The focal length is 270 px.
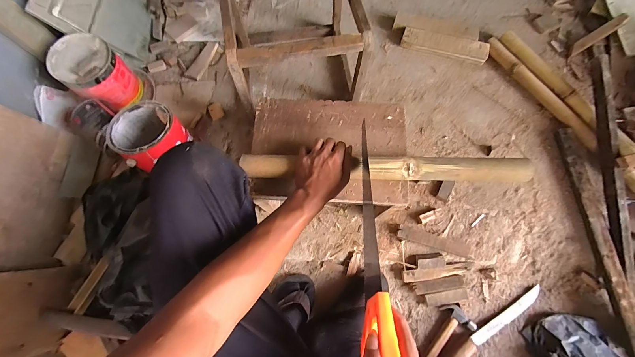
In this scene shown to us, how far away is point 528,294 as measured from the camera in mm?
724

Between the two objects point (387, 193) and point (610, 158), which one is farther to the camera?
point (610, 158)

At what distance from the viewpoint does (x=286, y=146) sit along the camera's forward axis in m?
0.57

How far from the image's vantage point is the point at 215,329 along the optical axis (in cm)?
28.0

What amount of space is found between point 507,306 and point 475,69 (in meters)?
0.70

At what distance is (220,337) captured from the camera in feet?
0.96

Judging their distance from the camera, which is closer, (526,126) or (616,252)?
(616,252)

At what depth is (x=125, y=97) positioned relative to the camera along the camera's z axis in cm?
80.5

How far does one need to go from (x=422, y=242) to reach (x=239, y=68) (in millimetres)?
602

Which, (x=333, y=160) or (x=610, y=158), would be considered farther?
(x=610, y=158)

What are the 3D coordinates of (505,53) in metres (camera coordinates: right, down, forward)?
(0.575, -0.384, 0.839)

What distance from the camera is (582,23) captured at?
2.961 ft

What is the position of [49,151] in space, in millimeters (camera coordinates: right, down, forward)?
(-691, -71, 708)

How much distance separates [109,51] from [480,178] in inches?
36.54

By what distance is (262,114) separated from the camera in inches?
23.25

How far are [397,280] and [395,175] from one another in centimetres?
35.8

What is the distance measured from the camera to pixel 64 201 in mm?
729

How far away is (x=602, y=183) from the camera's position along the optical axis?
2.417 ft

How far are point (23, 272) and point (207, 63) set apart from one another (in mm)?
704

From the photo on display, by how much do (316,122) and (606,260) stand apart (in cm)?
80.0

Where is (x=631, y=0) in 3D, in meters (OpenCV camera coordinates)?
(0.959, -0.543, 0.839)

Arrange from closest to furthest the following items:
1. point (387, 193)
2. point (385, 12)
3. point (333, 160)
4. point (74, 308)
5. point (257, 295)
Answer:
point (257, 295), point (333, 160), point (387, 193), point (74, 308), point (385, 12)

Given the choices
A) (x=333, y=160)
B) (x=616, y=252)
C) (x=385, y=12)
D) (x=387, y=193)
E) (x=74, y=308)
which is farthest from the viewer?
(x=385, y=12)
